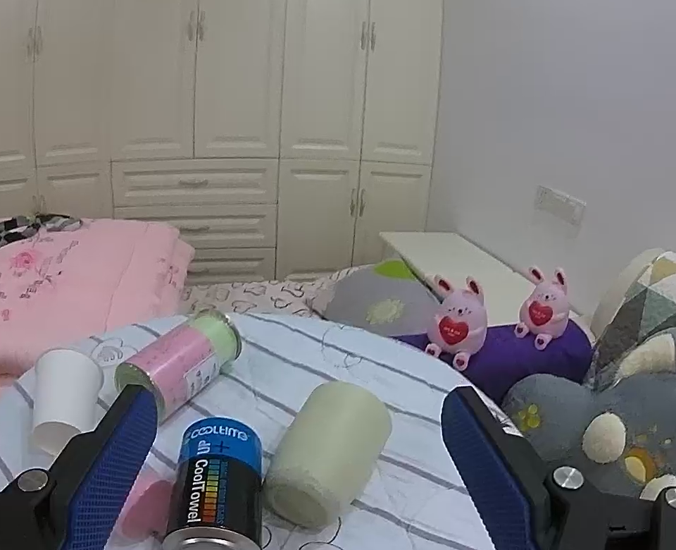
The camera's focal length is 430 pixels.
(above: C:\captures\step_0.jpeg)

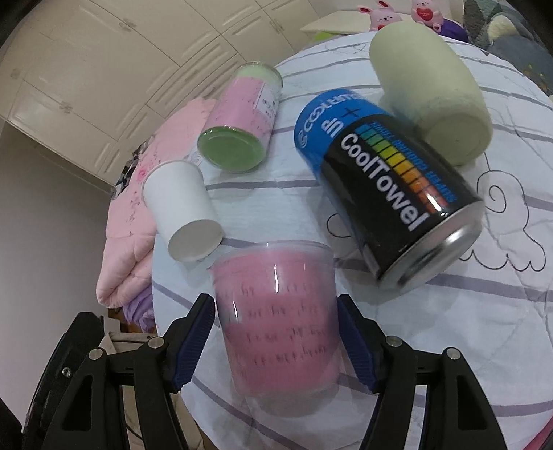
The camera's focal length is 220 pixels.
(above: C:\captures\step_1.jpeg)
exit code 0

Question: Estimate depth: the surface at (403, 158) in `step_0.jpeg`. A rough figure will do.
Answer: 2.1 meters

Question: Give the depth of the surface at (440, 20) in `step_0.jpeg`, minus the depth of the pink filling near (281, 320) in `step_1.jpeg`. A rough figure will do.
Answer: 1.8 meters

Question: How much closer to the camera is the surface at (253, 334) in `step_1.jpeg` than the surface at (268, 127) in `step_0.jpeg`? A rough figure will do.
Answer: 1.8 meters

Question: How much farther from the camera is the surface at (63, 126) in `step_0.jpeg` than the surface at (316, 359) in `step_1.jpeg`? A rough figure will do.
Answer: 1.5 meters

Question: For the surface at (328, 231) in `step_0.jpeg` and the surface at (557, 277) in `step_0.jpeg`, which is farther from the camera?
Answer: the surface at (328, 231) in `step_0.jpeg`

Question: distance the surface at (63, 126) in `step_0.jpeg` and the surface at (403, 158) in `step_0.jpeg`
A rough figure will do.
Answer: 1.7 meters

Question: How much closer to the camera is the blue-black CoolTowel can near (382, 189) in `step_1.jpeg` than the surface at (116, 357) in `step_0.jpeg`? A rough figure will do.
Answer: 0.4 meters

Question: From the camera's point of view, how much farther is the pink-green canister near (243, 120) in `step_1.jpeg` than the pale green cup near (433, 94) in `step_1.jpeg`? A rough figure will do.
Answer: 0.1 meters

